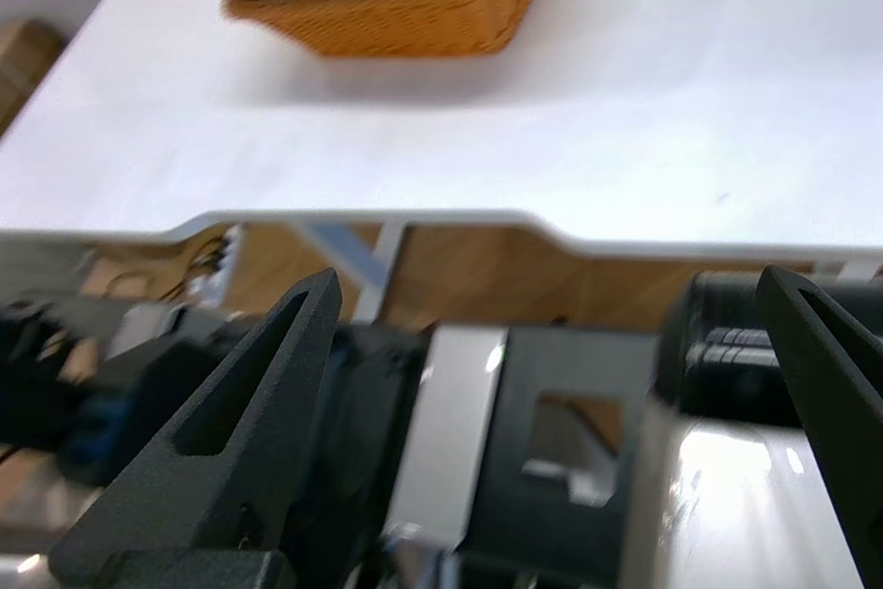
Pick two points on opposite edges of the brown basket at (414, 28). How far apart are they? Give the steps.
Actual span: about 24.0 cm
Edges: (273, 28), (517, 28)
Apparent span = 517 - 273 = 244 px
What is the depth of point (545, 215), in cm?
41.0
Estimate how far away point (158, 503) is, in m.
0.07
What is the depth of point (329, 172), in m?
0.51
